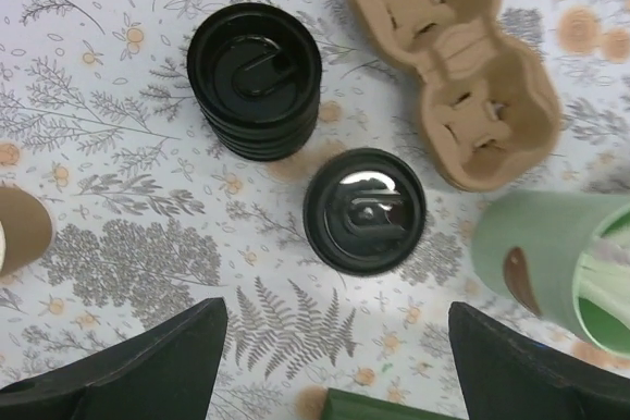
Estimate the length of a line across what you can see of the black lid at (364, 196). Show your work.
Actual span ≈ 8.6 cm
Endpoints: (364, 149), (364, 275)
Apparent span = 275 − 149 = 126 px
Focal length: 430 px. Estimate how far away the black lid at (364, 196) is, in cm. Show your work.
Distance from the camera = focal length × actual span ÷ apparent span = 430 × 8.6 ÷ 126 = 29.3 cm
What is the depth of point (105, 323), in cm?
38.7
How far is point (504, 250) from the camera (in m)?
0.341
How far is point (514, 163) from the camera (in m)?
0.339
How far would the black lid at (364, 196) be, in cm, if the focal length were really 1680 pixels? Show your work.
Distance from the camera = focal length × actual span ÷ apparent span = 1680 × 8.6 ÷ 126 = 114.7 cm
